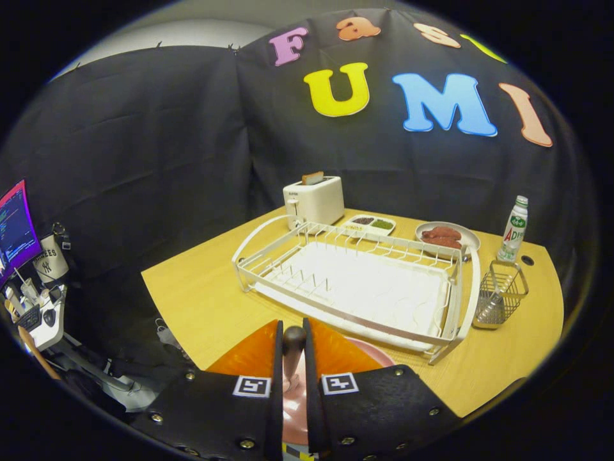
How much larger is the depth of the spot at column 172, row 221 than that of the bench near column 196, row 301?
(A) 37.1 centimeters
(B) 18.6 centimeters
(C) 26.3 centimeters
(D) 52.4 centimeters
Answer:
D
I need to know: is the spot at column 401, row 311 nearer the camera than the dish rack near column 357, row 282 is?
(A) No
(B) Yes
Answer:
B
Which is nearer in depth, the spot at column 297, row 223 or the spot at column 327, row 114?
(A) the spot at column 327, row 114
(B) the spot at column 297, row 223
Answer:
B
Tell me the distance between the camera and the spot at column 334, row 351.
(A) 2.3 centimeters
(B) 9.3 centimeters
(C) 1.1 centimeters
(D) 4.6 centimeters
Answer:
B
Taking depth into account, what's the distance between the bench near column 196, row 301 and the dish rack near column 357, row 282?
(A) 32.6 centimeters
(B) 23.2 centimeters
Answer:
A
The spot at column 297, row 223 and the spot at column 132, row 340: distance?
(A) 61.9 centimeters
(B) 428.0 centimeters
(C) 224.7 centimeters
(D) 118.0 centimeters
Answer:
D
